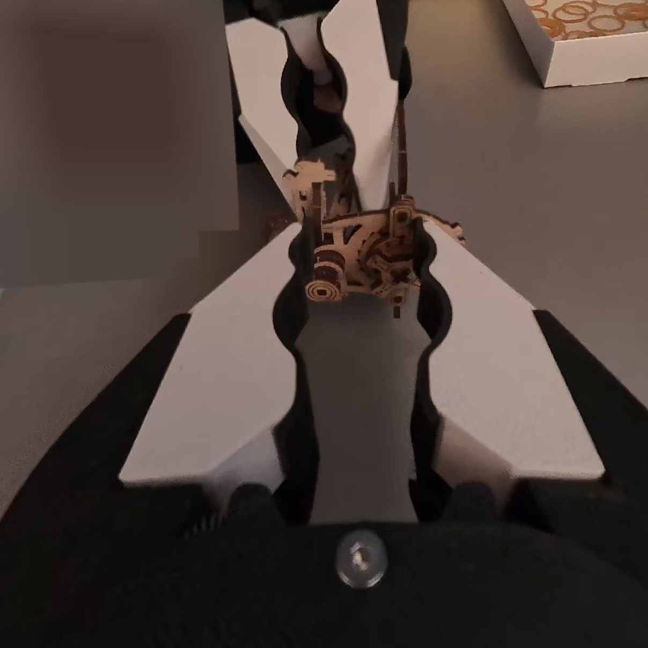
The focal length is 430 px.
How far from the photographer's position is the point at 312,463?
0.181m

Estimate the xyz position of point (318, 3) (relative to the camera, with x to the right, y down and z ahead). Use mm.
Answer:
(-2, -144, 174)

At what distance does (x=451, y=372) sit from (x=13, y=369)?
9.03 inches

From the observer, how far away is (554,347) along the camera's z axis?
0.081 meters

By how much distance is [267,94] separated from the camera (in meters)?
0.169

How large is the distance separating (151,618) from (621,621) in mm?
49

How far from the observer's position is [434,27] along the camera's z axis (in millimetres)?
340

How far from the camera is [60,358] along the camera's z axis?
0.231 m

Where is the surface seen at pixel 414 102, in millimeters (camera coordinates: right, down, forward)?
(68, -164, 290)

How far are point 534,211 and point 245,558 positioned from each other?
0.739 feet

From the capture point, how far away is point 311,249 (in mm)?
130

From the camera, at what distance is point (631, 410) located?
0.069 m

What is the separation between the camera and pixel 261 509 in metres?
0.064

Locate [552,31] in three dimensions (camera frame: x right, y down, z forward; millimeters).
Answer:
(188, -239, 302)

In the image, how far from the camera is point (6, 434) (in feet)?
0.703
